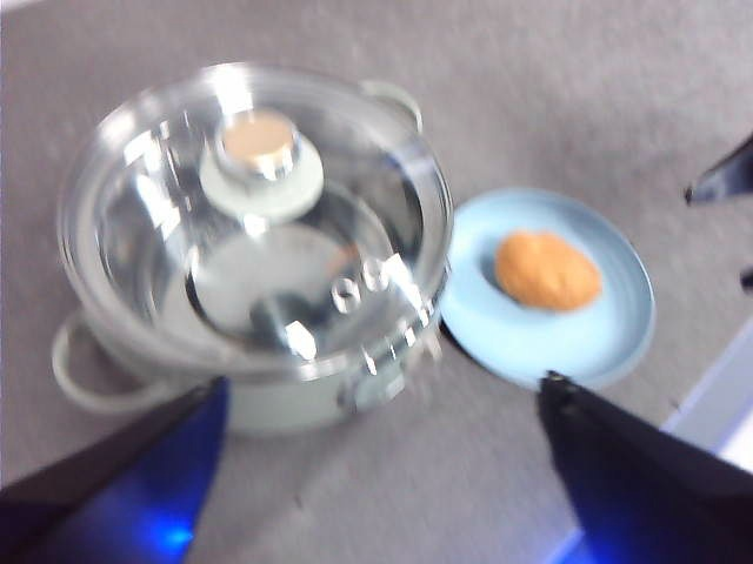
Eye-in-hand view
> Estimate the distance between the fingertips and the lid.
around 20.1 cm
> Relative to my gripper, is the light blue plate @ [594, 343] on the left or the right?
right
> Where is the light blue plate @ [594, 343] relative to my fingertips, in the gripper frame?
right 18.3 cm / down 14.2 cm / forward 30.5 cm
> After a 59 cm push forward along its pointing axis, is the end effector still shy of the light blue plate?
no
